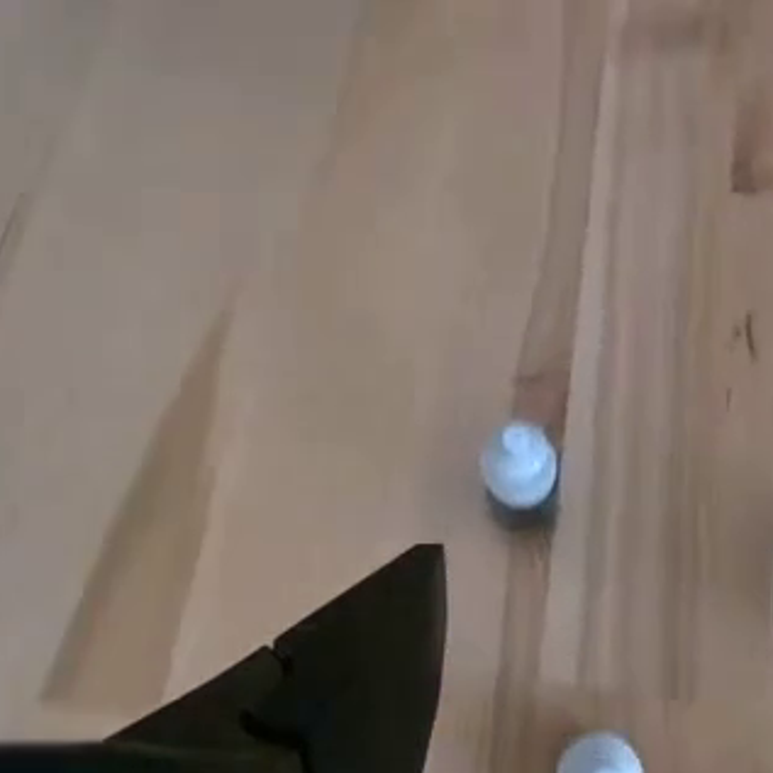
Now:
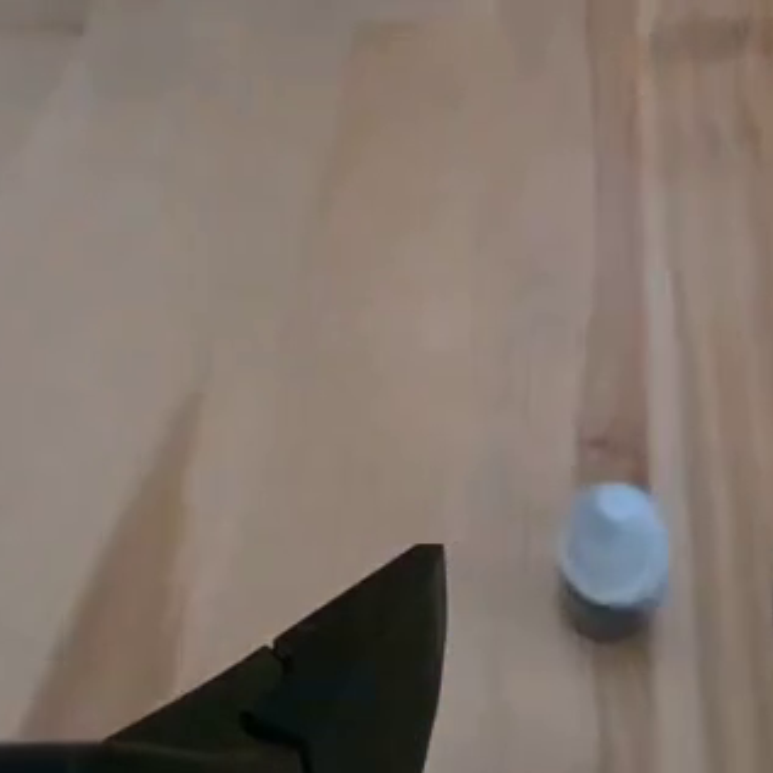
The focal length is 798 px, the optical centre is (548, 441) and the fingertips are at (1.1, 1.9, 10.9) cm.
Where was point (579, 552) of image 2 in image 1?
[496, 468]
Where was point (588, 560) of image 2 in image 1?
[503, 474]
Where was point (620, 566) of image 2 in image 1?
[527, 478]
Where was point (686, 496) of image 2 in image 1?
[594, 426]
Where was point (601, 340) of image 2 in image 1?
[542, 300]
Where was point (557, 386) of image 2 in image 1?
[504, 333]
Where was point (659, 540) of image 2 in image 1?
[562, 459]
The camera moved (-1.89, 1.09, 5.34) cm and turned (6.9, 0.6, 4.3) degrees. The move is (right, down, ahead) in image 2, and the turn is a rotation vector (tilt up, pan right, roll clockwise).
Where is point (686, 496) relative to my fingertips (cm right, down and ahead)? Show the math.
In image 1: (594, 426)
Lens distortion: small
With the camera's turn undone = (594, 426) rotated by (-6.9, -0.6, -4.3) degrees = (588, 519)
Parallax in x = 588 - 686 = -98 px
Pixels from centre = 588 - 548 = 40 px
Depth = (focal length * move right - pixels from centre * move ahead) / parallax = (798 * (-1.89) - 40 * 5.34) / (-98) = (-1508.22 - 213.6) / (-98) = -1721.82 / (-98) = 17.6 cm
Right of the camera = (x - centre x) * depth / focal length = (686 - 548) * 17.6 / 798 = 3.0 cm
Down from the camera = (y - centre y) * depth / focal length = (496 - 441) * 17.6 / 798 = 1.2 cm
From the fingertips = (right, down, depth) - fingertips = (3.0, 1.2, 17.6) - (1.1, 1.9, 10.9) = (1.9, -0.7, 6.7) cm
Between the fingers? no
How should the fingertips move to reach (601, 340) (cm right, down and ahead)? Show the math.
In image 1: (542, 300)
Lens distortion: small
With the camera's turn undone = (542, 300) rotated by (-6.9, -0.6, -4.3) degrees = (527, 399)
Parallax in x = 527 - 601 = -74 px
Pixels from centre = 527 - 548 = -21 px
Depth = (focal length * move right - pixels from centre * move ahead) / parallax = (798 * (-1.89) - (-21) * 5.34) / (-74) = (-1508.22 - (-112.14)) / (-74) = -1396.08 / (-74) = 18.9 cm
Right of the camera = (x - centre x) * depth / focal length = (601 - 548) * 18.9 / 798 = 1.3 cm
Down from the camera = (y - centre y) * depth / focal length = (340 - 441) * 18.9 / 798 = -2.4 cm
From the fingertips = (right, down, depth) - fingertips = (1.3, -2.4, 18.9) - (1.1, 1.9, 10.9) = (0.2, -4.3, 8.0) cm
Between the fingers? no
